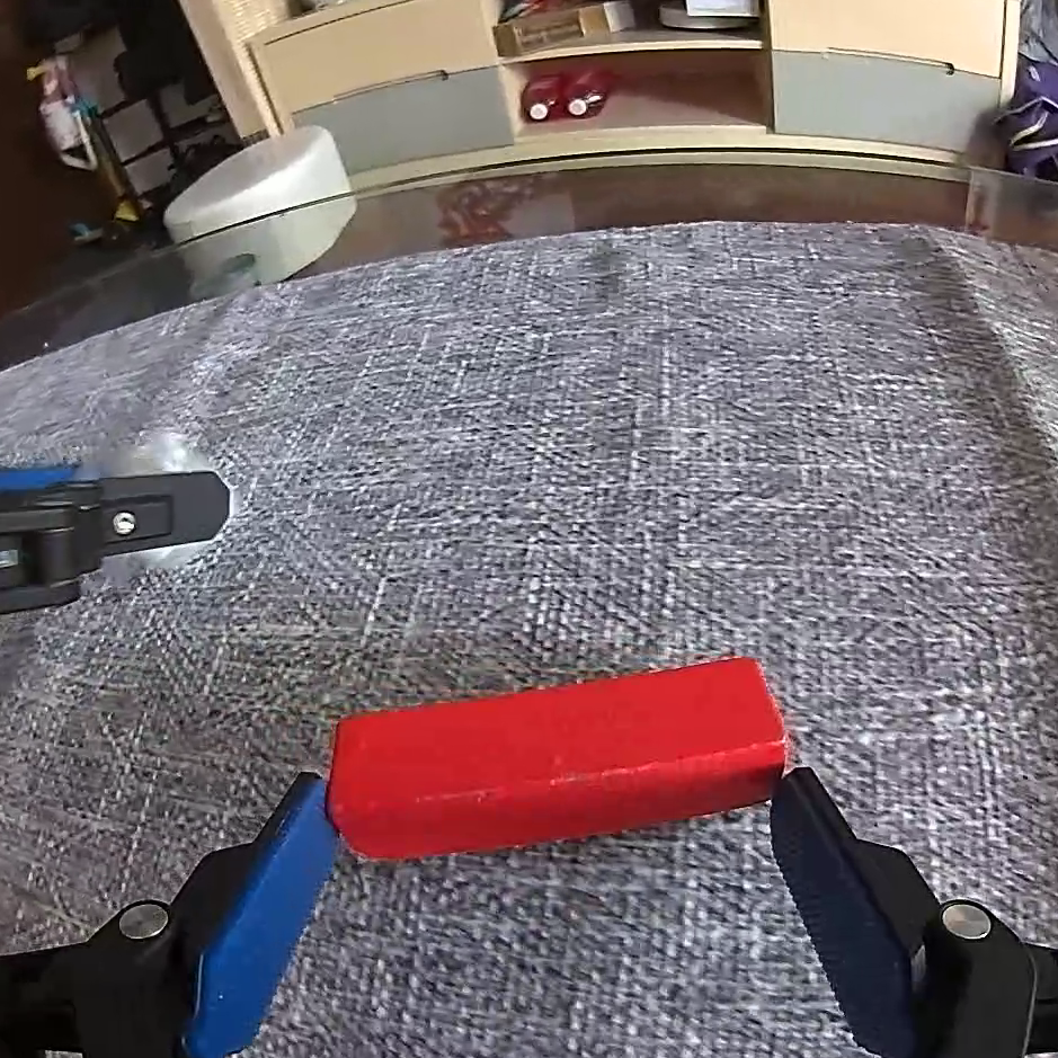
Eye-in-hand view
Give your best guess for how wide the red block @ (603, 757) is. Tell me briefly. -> 2.6 centimetres, roughly.
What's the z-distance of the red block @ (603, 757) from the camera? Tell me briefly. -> 11.0 centimetres.
